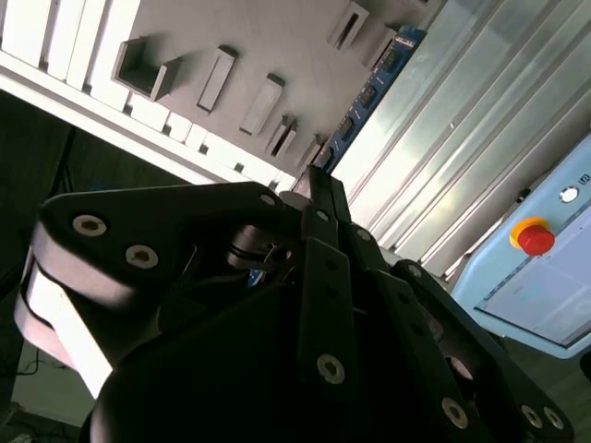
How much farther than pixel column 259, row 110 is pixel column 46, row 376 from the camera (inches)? 54.1 in.
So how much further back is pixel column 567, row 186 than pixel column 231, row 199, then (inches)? 9.1 in.
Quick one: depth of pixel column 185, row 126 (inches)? 14.1 in.
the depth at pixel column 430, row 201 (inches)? 15.5 in.
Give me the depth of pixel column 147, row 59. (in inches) 12.6 in.
